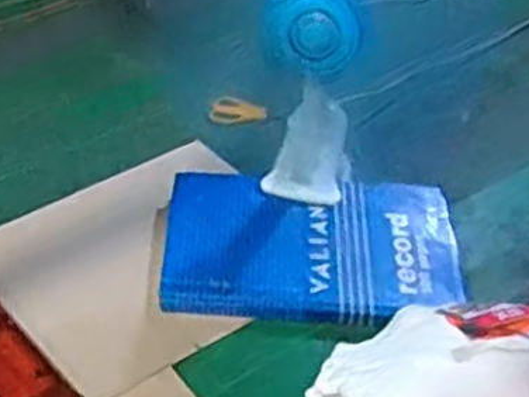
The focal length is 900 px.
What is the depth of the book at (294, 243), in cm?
87.5
